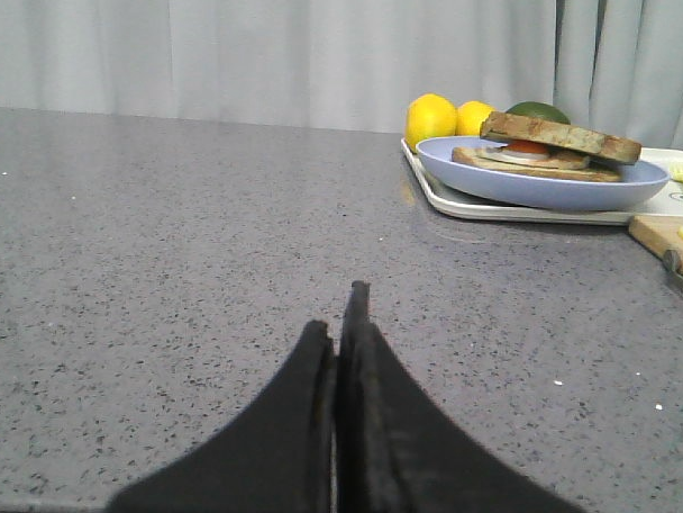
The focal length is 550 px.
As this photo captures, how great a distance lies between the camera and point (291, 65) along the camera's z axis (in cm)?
73.9

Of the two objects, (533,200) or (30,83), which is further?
(30,83)

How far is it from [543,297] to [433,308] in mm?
75

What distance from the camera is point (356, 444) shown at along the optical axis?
0.087 meters

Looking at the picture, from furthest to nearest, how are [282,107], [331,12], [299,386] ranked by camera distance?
[282,107], [331,12], [299,386]

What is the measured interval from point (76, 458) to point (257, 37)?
24.71 inches

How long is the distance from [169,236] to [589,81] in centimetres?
62.6

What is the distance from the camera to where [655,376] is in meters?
0.277

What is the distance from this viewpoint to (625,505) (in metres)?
0.204

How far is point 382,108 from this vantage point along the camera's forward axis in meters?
0.767

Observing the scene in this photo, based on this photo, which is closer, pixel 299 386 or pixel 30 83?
pixel 299 386

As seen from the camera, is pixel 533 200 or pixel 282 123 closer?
pixel 533 200

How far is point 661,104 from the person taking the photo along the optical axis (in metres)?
0.767

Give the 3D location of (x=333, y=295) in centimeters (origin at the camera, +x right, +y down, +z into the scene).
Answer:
(-0.5, 2.3, 33.1)

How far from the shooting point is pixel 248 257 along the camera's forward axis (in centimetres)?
37.4

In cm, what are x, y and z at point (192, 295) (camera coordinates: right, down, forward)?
(-8.6, 2.2, 32.3)

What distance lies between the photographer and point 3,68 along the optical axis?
2.415 ft

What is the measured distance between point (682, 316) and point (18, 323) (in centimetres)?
37.2

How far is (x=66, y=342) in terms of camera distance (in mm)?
274

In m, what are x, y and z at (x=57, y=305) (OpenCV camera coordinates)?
(-0.154, 0.026, 0.305)

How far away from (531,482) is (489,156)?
1.579 feet

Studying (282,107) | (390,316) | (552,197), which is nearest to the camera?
(390,316)

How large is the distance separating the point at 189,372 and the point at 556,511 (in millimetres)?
221
